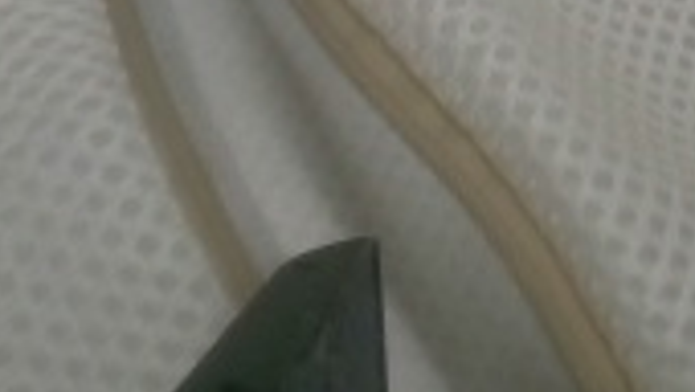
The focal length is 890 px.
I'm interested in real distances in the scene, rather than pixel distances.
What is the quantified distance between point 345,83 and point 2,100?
0.054m

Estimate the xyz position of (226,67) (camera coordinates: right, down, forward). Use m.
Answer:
(-0.015, -0.017, 0.124)

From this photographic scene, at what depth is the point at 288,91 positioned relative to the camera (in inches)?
4.71

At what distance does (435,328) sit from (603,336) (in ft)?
0.076

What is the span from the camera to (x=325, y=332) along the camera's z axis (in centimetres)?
8.2

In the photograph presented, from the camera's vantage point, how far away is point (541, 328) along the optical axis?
0.327ft

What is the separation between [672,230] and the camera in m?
0.096

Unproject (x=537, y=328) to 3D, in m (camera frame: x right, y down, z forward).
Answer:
(0.022, 0.015, 0.101)

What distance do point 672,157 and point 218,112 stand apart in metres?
0.057

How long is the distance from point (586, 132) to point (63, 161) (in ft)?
0.210

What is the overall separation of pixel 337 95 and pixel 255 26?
2.3 cm

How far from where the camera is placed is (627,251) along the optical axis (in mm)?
95

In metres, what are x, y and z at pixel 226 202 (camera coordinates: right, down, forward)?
(-0.014, 0.001, 0.112)

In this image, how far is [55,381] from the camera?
106mm

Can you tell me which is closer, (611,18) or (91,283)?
(91,283)

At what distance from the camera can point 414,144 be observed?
0.353 ft

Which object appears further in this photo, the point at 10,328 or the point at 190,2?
the point at 190,2

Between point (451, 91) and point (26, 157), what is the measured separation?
0.057 m

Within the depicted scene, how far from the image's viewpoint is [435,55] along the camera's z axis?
108mm

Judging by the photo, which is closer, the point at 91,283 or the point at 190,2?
the point at 91,283

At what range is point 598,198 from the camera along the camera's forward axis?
3.83 inches
